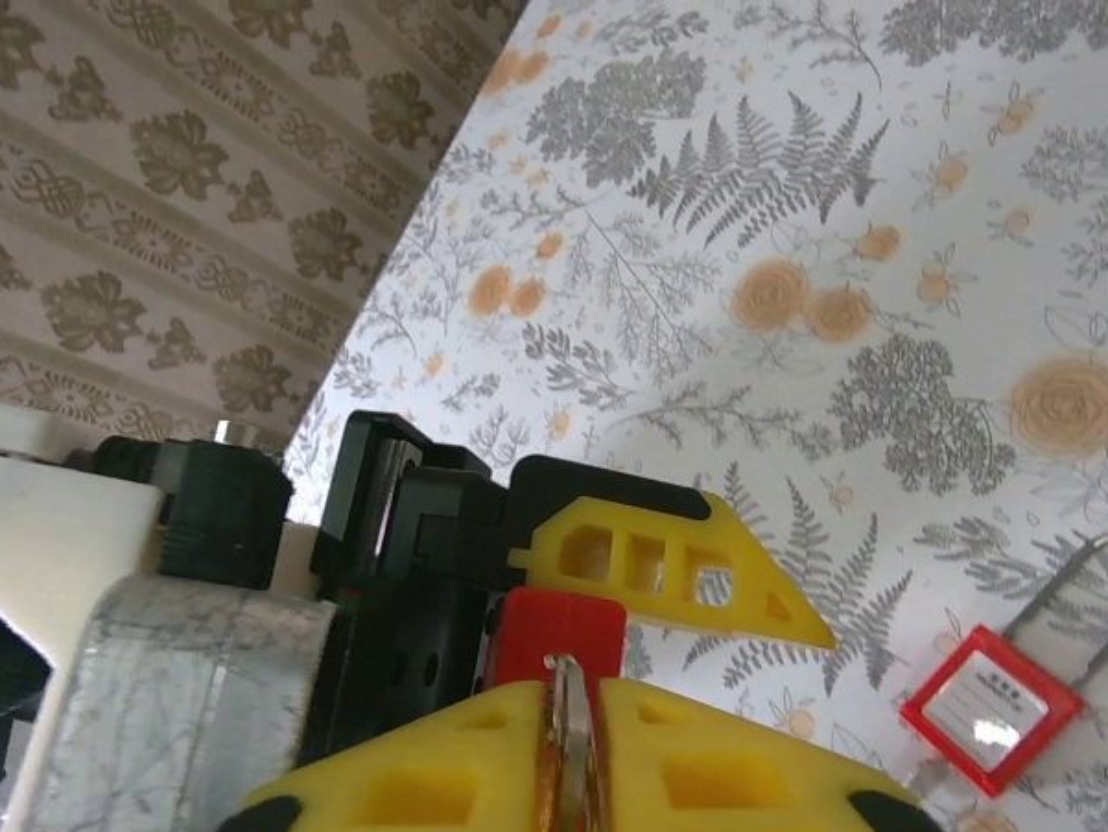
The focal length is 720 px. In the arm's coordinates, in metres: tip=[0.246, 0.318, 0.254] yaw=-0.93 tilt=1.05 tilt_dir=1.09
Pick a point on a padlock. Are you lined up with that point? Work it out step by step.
Padlock: pixel (990, 709)
Going straight down, the gripper lands at: (947, 758)
Gap right in the picture ~ 0.018 m
Gap up in the picture ~ 0.015 m
Picture right, in the arm's axes = (cos(yaw), sin(yaw)) = (cos(-0.93), sin(-0.93)) = (0.598, -0.802)
Picture up, in the arm's axes = (-sin(yaw), cos(yaw)) = (0.802, 0.598)
Move = gap right * picture right + gap up * picture up = 0.018 * (0.598, -0.802) + 0.015 * (0.802, 0.598) = (0.023, -0.005) m
Goal = tip + move = (0.246, 0.318) + (0.023, -0.005) = (0.269, 0.313) m
Length of the move = sqrt(0.023**2 + (-0.005)**2) = 0.024 m
Lined up (within 0.02 m)? 0.024 >= 0.02, so no
